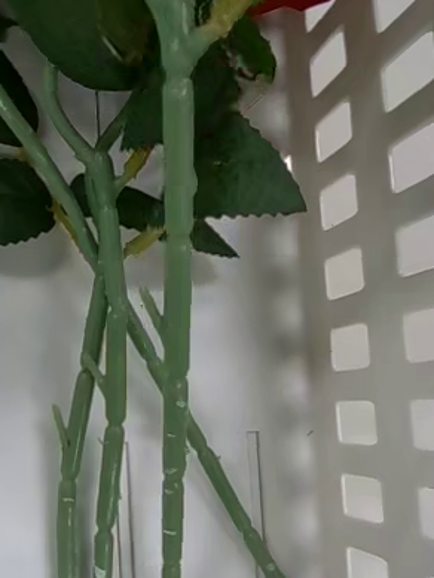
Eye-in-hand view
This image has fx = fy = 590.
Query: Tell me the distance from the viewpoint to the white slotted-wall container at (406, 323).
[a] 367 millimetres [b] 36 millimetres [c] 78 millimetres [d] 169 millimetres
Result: d
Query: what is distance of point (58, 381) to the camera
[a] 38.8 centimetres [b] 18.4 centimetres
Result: b
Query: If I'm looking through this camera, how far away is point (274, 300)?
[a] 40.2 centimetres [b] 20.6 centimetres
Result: b
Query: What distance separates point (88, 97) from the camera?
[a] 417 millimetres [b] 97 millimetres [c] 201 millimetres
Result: c
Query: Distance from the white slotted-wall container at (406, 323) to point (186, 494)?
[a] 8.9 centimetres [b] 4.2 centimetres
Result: a
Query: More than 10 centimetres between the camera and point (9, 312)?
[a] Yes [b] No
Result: a
